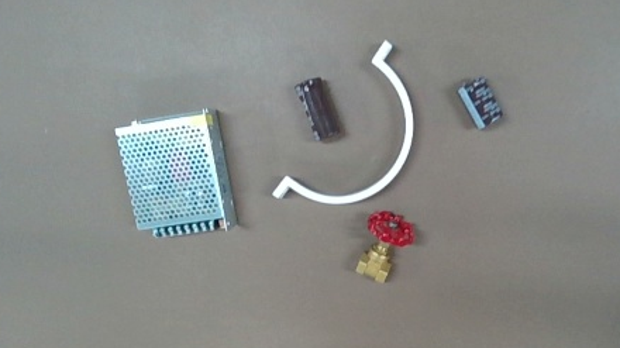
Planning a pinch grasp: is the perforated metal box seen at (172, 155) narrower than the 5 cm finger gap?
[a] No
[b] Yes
[a] No
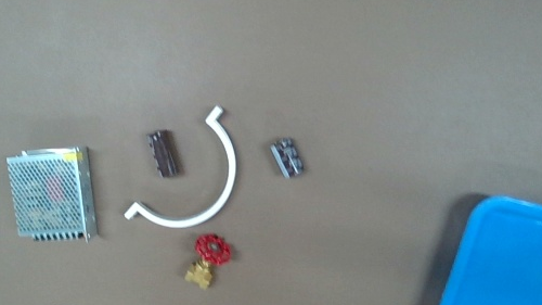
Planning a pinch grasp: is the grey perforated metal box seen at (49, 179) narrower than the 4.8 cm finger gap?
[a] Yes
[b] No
[b] No
